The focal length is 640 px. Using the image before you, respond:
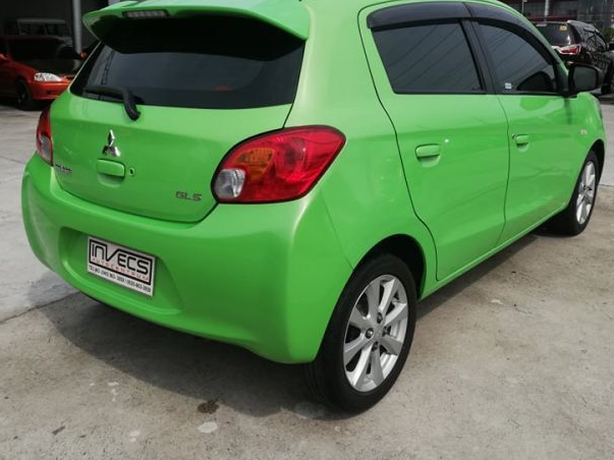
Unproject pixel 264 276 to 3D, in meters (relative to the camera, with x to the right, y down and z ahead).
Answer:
(-0.14, 0.15, 2.14)

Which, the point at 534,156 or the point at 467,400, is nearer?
the point at 467,400

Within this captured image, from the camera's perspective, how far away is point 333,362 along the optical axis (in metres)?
2.39

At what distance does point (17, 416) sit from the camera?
2.60 m

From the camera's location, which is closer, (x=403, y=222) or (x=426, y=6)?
(x=403, y=222)

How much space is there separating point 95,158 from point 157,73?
0.41 meters

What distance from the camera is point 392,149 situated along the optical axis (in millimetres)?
2443

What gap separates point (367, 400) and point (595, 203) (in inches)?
150

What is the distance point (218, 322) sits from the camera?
2296 millimetres

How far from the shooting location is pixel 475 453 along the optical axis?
238 centimetres

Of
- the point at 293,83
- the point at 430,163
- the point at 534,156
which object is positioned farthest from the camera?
the point at 534,156

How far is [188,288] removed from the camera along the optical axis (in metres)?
2.30

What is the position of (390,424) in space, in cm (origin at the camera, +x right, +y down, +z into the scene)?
(33, 77, 255)

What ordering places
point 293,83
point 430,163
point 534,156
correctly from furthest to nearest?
point 534,156, point 430,163, point 293,83

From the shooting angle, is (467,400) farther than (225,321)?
Yes

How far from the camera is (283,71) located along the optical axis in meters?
2.28

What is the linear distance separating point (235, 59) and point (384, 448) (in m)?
1.54

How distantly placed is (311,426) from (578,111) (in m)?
2.96

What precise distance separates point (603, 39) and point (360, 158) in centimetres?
1709

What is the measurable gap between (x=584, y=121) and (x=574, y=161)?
1.07 feet

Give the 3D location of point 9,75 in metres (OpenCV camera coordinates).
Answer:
(-5.79, -3.01, 12.63)

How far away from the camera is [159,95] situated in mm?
2461

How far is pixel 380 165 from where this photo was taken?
2.38 m
